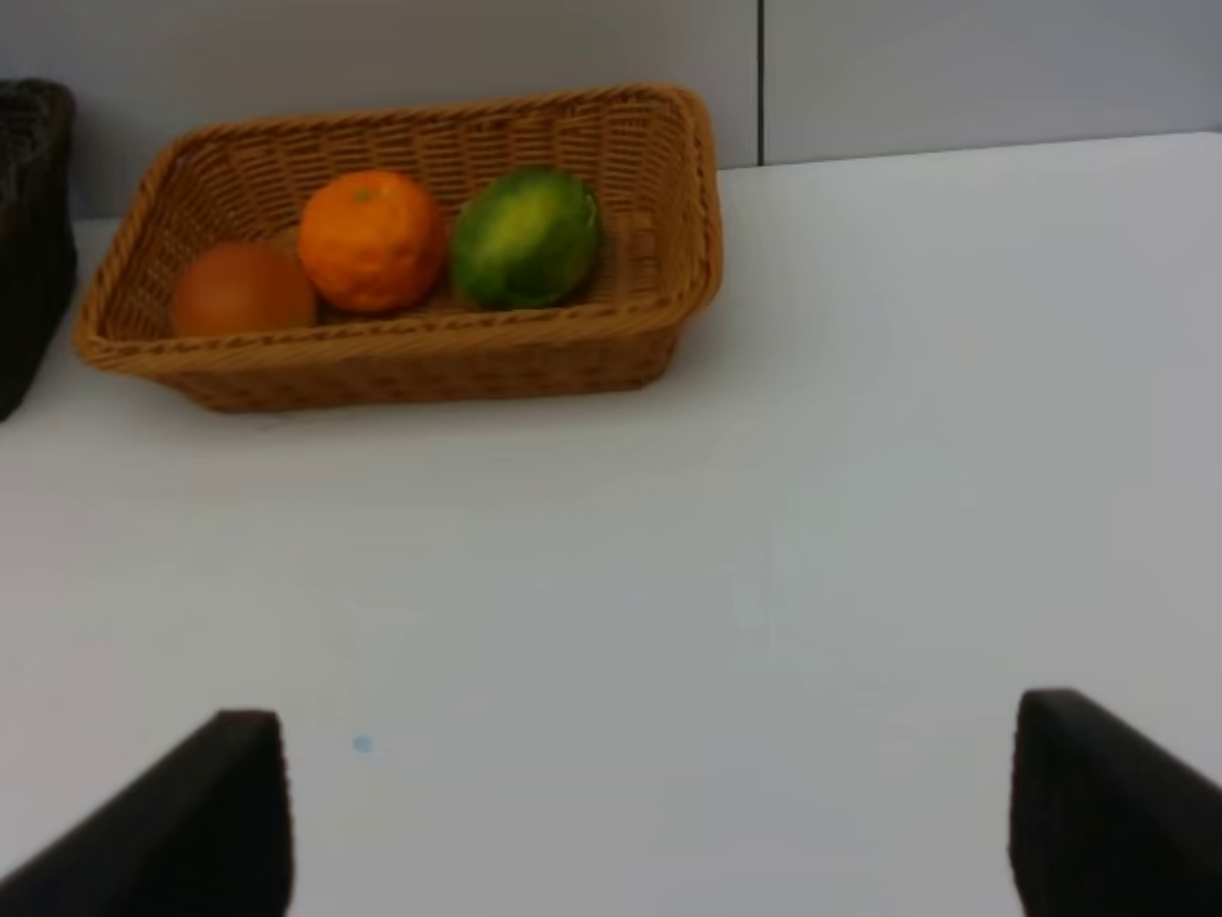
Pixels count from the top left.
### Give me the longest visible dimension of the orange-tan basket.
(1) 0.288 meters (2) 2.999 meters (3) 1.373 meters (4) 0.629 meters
(1) 0.288 meters

